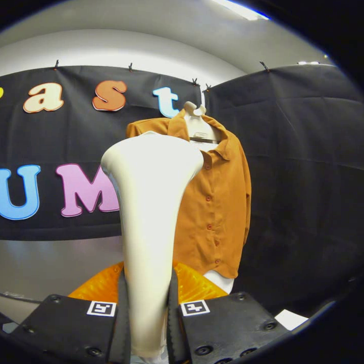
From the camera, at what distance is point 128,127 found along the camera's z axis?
0.40m

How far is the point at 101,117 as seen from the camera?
0.81 m

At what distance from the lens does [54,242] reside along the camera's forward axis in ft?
1.23

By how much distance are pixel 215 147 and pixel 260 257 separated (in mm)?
848

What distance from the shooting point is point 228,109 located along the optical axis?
1184 mm

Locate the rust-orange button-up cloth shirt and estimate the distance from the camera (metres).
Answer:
(217, 202), 0.496 metres

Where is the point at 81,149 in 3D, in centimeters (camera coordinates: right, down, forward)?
(-51.7, -20.5, 75.0)

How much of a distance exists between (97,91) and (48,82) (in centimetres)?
33.5

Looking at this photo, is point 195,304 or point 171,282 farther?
point 171,282

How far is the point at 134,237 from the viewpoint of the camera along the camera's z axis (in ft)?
0.32

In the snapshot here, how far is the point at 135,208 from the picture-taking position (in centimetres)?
10.1

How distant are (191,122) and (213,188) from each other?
236 millimetres

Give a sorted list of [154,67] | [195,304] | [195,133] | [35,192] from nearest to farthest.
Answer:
[195,304]
[195,133]
[35,192]
[154,67]

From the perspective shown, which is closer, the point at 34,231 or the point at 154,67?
the point at 34,231

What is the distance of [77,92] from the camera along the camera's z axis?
69.3cm

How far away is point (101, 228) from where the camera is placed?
835mm

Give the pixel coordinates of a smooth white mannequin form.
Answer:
(195,119)

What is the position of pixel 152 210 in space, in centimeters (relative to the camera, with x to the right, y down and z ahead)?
(-1.8, 2.1, 10.3)

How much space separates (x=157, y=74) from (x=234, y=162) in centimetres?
106.5
